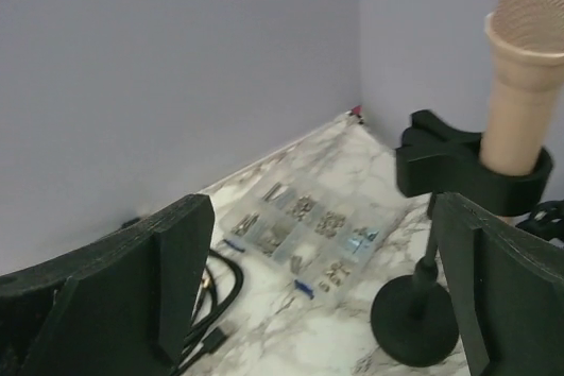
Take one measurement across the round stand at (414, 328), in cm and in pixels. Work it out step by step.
Physical size: about 10.6 cm
Edge pixels: (402, 276), (423, 366)
Size in pixels = sqrt((423 - 402)^2 + (366 - 276)^2) = 92 px
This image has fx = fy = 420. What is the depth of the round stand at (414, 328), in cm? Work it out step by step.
Distance from the camera = focal length * physical size / size in pixels = 420 * 10.6 / 92 = 48.4 cm
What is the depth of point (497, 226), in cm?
10.6
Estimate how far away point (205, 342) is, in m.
0.502
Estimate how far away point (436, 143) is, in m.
0.277
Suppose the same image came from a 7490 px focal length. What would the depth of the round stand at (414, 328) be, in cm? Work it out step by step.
Distance from the camera = focal length * physical size / size in pixels = 7490 * 10.6 / 92 = 863.0 cm
